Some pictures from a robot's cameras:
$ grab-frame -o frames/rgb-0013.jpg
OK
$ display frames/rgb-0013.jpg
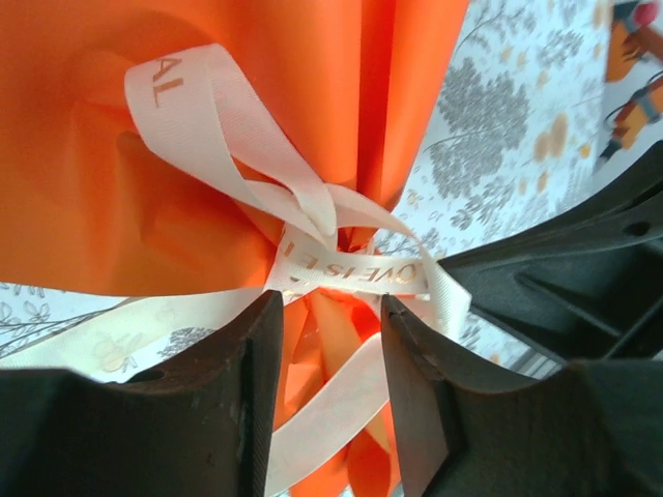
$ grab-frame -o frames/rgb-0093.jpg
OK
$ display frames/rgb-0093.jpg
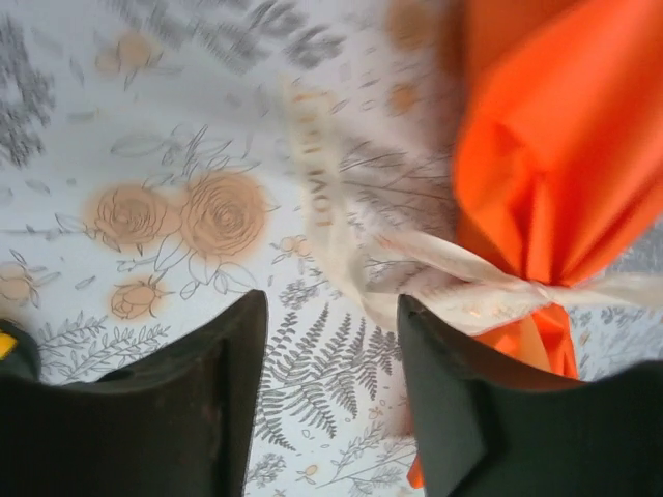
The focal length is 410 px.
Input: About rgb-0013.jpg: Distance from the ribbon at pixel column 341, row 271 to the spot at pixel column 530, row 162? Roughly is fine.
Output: I get 13 in.
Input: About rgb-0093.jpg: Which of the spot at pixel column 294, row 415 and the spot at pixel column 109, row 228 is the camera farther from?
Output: That's the spot at pixel column 294, row 415.
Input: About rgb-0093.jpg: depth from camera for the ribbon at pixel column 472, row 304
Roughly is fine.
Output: It's 9 in away.
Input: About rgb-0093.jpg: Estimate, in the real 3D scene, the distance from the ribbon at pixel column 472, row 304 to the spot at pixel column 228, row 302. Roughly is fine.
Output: ~5 in
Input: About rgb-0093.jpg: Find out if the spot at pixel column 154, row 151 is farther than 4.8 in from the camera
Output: Yes.
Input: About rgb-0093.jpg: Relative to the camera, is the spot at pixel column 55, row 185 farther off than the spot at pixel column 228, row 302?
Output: No.
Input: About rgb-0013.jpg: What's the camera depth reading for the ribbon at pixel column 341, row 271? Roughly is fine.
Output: Maybe 6 in.
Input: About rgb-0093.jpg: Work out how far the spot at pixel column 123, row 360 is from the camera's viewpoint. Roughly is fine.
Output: The spot at pixel column 123, row 360 sits about 8 in away.
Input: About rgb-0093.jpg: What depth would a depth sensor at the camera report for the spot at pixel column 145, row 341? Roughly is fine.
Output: 8 in.
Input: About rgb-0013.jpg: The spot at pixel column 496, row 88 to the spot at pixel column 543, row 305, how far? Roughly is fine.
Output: About 9 in, straight-line.
